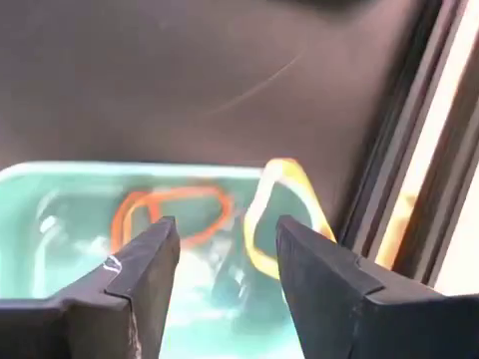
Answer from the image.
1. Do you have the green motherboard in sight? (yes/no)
No
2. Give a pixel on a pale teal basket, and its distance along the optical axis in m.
(2, 214), 0.180 m
